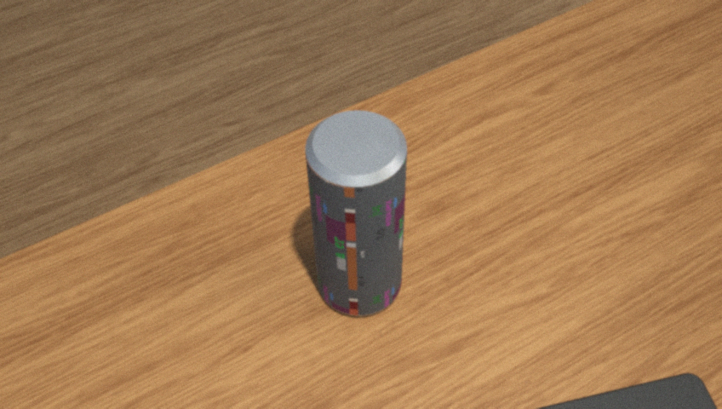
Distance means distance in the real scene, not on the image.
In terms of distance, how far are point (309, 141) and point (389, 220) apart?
0.061 m

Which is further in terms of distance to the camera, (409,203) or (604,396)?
(409,203)

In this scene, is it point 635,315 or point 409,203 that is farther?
point 409,203

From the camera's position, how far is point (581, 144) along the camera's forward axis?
2.081ft

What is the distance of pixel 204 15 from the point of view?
181.2 centimetres

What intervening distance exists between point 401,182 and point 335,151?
39 millimetres

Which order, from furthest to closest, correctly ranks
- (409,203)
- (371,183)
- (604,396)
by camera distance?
(409,203) > (604,396) > (371,183)

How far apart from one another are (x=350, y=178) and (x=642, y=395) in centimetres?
21.2

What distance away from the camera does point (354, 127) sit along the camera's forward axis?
465 millimetres

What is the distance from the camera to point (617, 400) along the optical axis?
500 millimetres

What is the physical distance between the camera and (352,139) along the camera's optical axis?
1.510ft

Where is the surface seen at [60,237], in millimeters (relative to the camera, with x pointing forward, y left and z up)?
(590, 200, -22)

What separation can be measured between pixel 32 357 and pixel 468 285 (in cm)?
27.1

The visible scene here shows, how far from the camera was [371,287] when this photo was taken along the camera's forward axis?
0.521 m

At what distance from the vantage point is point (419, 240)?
584mm

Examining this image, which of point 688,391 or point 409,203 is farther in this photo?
point 409,203

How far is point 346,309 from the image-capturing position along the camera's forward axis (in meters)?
0.542

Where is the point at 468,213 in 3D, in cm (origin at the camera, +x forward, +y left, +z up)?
(59.8, -7.3, -0.6)

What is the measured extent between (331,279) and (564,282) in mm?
152

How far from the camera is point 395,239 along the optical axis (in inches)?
19.68

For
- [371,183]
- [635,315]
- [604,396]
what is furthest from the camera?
[635,315]

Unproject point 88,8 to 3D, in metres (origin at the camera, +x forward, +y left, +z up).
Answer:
(1.832, 0.562, 0.405)

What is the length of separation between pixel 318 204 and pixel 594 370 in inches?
7.70
